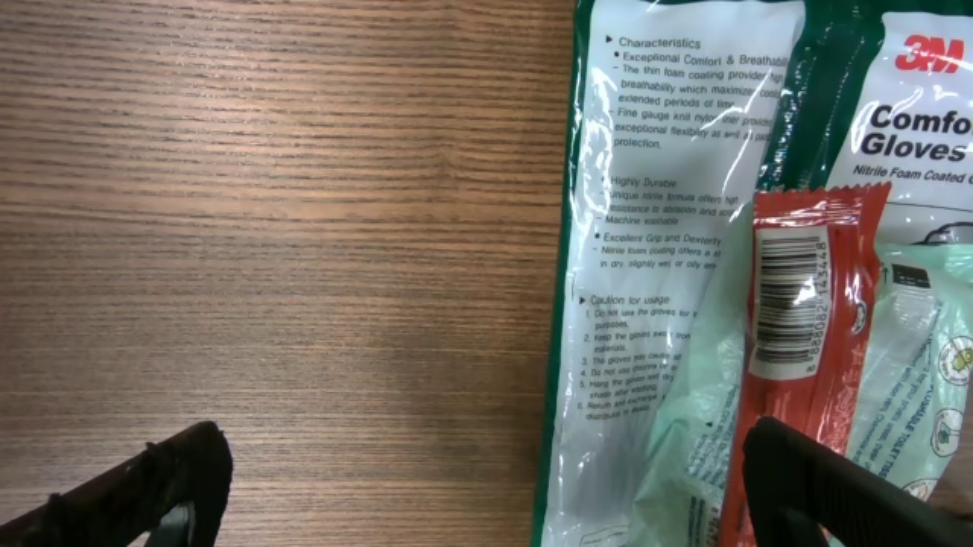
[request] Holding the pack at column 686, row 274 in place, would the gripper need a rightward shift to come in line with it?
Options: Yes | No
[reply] Yes
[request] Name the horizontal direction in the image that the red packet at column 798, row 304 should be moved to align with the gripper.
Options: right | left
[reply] left
